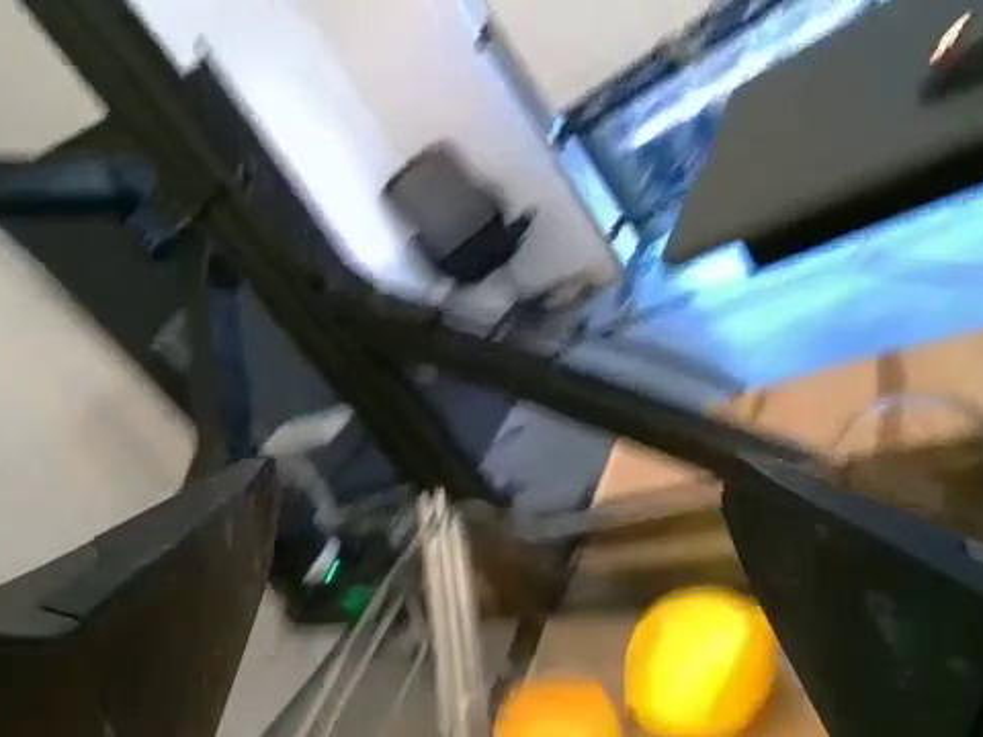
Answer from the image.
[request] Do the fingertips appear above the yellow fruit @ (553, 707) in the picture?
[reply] yes
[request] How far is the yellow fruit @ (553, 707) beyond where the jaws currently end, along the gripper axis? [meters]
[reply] 0.119
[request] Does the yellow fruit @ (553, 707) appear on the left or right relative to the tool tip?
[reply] right
